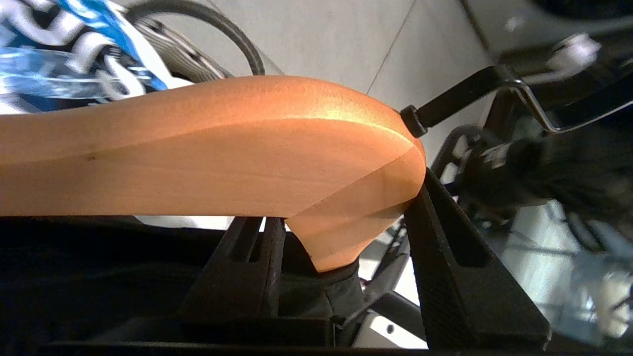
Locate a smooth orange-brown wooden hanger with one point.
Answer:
(222, 148)

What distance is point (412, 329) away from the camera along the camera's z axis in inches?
14.60

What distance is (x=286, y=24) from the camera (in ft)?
2.780
